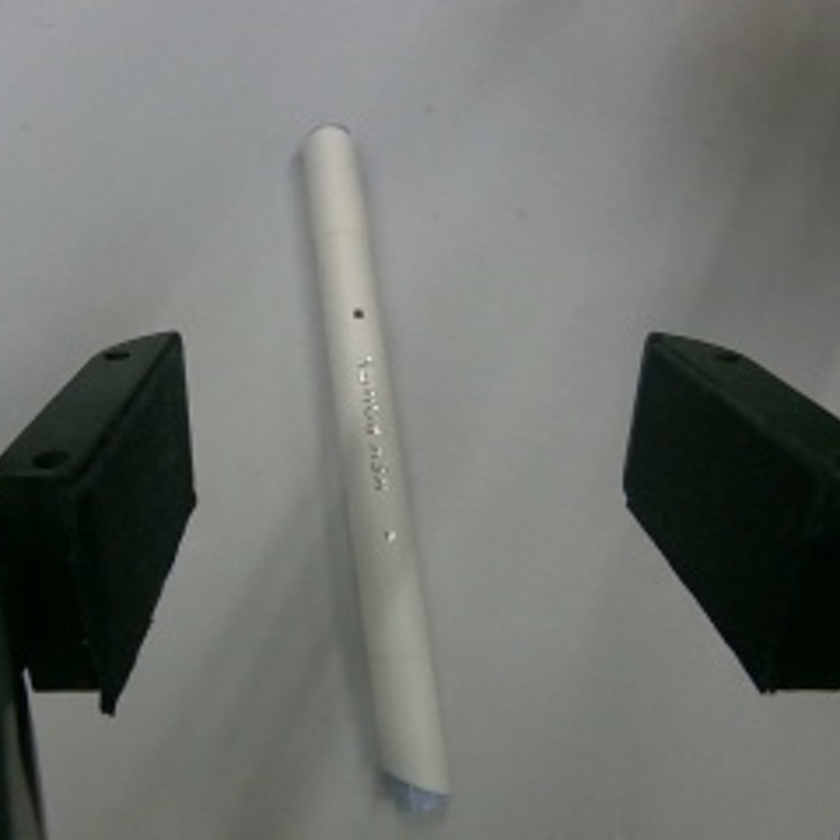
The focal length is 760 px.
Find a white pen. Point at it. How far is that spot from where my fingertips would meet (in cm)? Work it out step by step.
Where the fingertips would meet: pixel (425, 433), depth ≈ 11.2 cm
White pen: pixel (372, 474), depth ≈ 16.1 cm
Ahead = object depth - fingertip depth = 16.1 - 11.2 = 4.9 cm
Right of the fingertips ≈ -0.7 cm
Down from the fingertips ≈ 0.9 cm
Distance = √(ahead² + right² + down²) = √(4.9² + (-0.7)² + 0.9²) = 5.0 cm
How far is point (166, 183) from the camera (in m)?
0.18
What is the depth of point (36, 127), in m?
0.18
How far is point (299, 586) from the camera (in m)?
0.16
